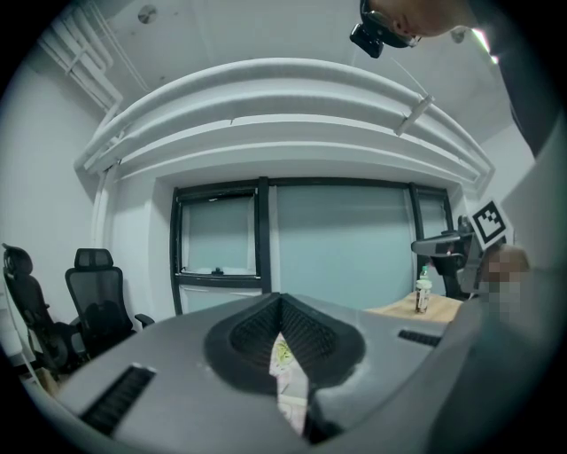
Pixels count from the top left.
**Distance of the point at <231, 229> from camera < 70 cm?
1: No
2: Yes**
1

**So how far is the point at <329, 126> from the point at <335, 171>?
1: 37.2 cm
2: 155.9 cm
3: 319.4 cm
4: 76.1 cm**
1

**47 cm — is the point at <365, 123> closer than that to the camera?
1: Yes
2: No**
2

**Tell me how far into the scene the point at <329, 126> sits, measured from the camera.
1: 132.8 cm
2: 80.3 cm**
2

